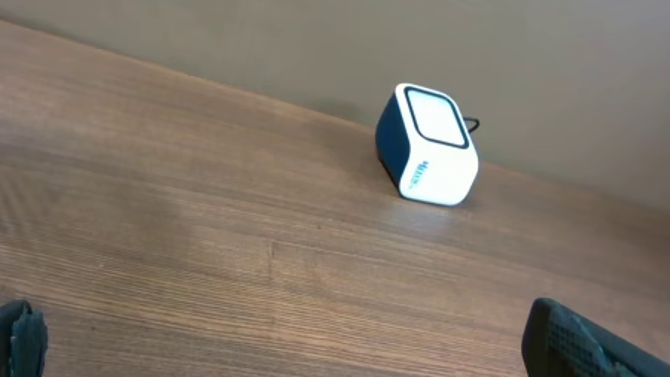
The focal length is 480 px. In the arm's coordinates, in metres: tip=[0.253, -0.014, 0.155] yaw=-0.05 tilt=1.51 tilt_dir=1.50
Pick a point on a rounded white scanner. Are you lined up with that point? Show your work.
Rounded white scanner: pixel (423, 139)
Going straight down, the gripper lands: below the image
Offset right in the image ≈ 0.191 m
Offset up in the image ≈ 0.384 m
Image right, in the arm's axes = (cos(yaw), sin(yaw)) = (cos(-0.05), sin(-0.05)) = (0.999, -0.050)
Image up, in the arm's axes = (-sin(yaw), cos(yaw)) = (0.050, 0.999)
Move = offset right · image right + offset up · image up = 0.191 · (0.999, -0.050) + 0.384 · (0.050, 0.999) = (0.210, 0.374) m
New position = tip + move = (0.253, -0.014) + (0.210, 0.374) = (0.463, 0.360) m
Length of the move = √(0.210² + 0.374²) = 0.429 m
Lined up (within 0.02 m)? 0.429 ≥ 0.02, so no
